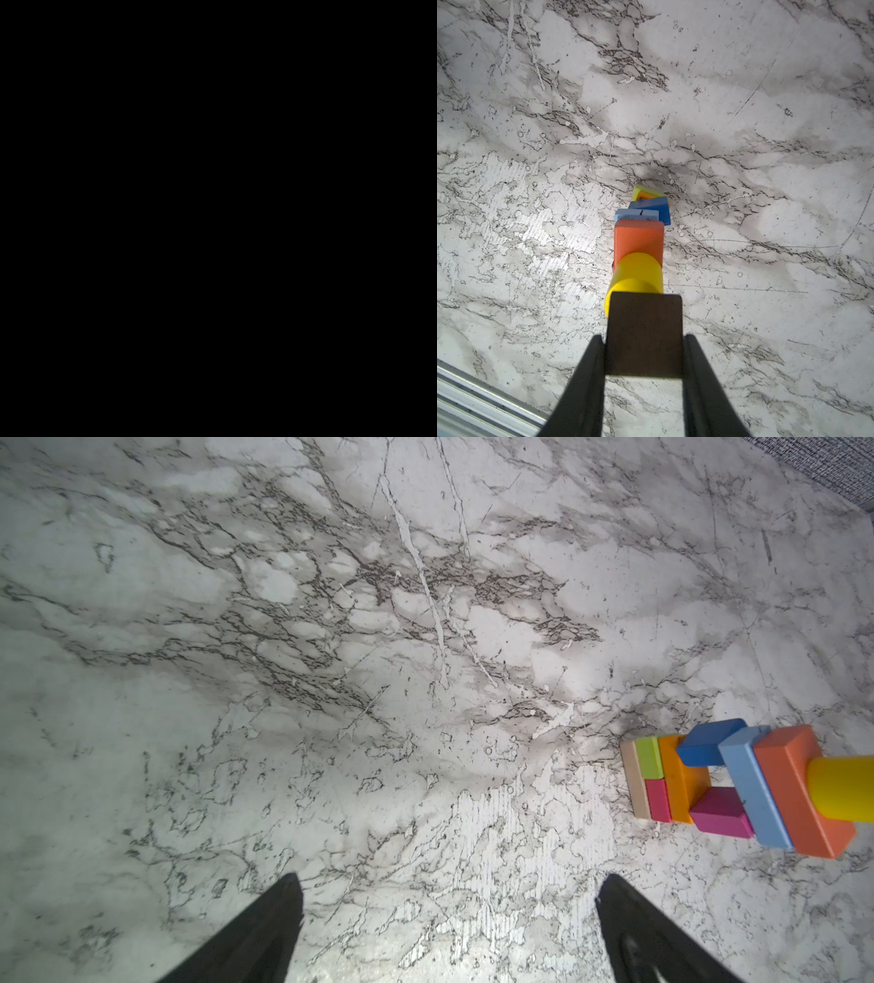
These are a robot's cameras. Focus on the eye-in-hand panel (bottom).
how far is the green block at pixel 649,758 away from the gripper tips
Measure in inches. A rough figure will do.
Answer: 8
Which side would I find the orange slab at pixel 676,787 on relative to my fingers, left or right?
Answer: right
left or right of the jaws: the magenta block at pixel 721,812
Answer: right
Before grasping the dark blue block at pixel 709,747, should you move the gripper right? (yes/no)
Answer: Yes
Is the light blue slab at pixel 752,787 on the gripper's right or left side?
Answer: right
